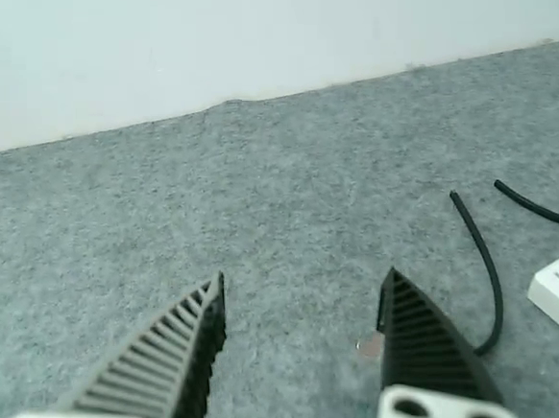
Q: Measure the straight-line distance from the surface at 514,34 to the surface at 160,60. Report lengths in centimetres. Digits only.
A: 34.3
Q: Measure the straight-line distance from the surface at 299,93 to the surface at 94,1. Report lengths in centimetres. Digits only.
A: 21.0
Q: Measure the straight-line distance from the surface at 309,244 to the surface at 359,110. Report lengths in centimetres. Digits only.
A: 16.8
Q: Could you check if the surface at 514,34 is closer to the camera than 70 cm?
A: yes
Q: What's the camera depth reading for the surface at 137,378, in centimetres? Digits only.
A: 8.5
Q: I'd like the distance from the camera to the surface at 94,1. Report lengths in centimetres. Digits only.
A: 39.5
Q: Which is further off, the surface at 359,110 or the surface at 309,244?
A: surface at 359,110
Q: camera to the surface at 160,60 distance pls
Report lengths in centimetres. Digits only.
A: 43.4
